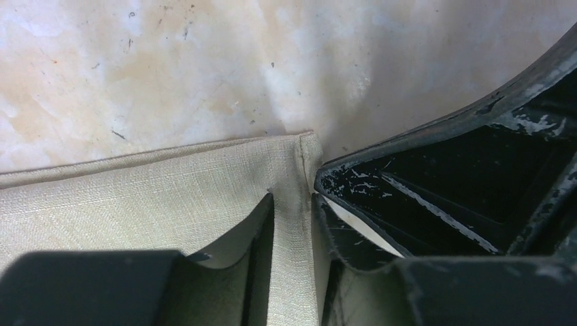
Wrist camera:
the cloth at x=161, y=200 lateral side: left
